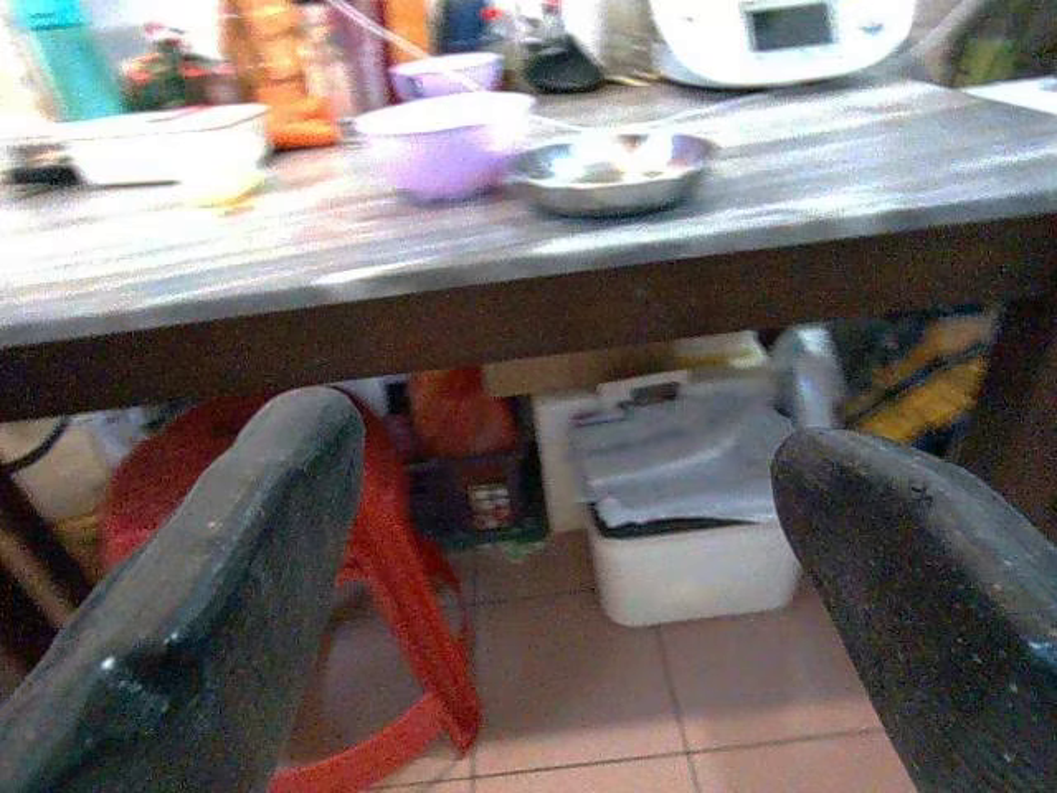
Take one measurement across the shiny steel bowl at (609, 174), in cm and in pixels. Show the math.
True size ≈ 13.5 cm
Edge pixels: (511, 174), (701, 174)
Size in the image = 701 − 511 = 190 px
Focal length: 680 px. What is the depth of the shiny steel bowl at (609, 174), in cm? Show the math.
Depth = focal length × true size / size in the image = 680 × 13.5 / 190 = 48.3 cm
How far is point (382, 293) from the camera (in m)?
0.421
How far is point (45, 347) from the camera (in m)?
0.425
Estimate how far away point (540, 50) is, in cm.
89.5
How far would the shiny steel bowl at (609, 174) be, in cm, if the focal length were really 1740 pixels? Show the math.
Depth = focal length × true size / size in the image = 1740 × 13.5 / 190 = 123.6 cm
